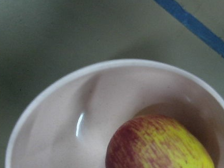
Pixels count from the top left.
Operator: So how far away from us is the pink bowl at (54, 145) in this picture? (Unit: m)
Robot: ~0.198 m
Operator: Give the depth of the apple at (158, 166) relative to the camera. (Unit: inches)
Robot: ~5.9 in
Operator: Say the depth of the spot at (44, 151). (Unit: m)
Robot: ~0.191 m
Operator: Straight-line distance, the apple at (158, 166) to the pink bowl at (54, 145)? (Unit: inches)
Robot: ~3.6 in
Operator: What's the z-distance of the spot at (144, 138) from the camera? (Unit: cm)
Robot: ~15.9 cm
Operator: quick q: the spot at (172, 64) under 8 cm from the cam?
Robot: no
